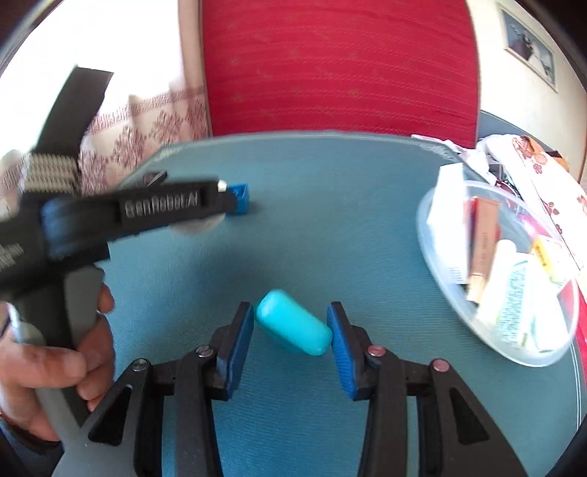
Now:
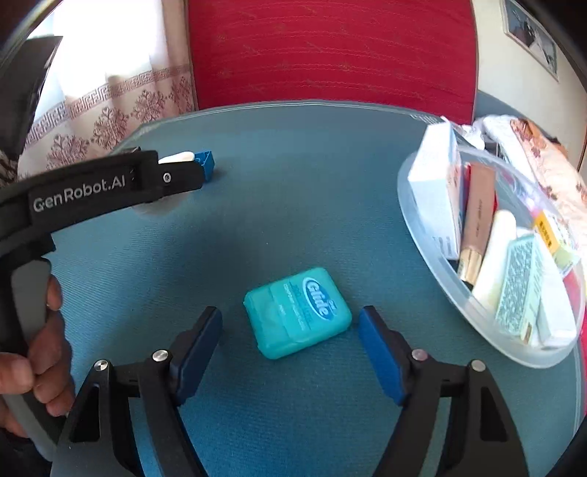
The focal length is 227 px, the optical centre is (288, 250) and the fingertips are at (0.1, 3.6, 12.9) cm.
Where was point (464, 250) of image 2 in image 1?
[472, 276]
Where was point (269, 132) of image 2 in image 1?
[293, 165]
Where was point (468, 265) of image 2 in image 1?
[474, 288]
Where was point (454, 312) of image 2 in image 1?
[465, 327]
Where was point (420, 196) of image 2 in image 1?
[438, 233]
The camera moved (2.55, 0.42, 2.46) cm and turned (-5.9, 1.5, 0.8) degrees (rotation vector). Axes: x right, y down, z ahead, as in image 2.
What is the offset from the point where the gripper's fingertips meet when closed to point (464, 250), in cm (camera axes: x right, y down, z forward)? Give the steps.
Match in image 1: (472, 276)
Lens distortion: too large to triangulate
Depth by eye ≈ 11.7 cm
Right of the camera ≈ 11.7 cm
Down from the camera ≈ 0.0 cm
Offset = (right, down, depth) - fingertips = (11.7, 0.0, 11.7) - (0.1, 3.6, 12.9) = (11.6, -3.6, -1.2) cm
Would closing now pinch that exact spot? no
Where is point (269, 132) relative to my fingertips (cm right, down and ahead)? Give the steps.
Match in image 1: (293, 165)
Lens distortion: too large to triangulate
Depth by eye ≈ 29.5 cm
Right of the camera ≈ -2.9 cm
Down from the camera ≈ -17.2 cm
Offset = (right, down, depth) - fingertips = (-2.9, -17.2, 29.5) - (0.1, 3.6, 12.9) = (-3.0, -20.8, 16.6) cm
Would closing now pinch that exact spot? no
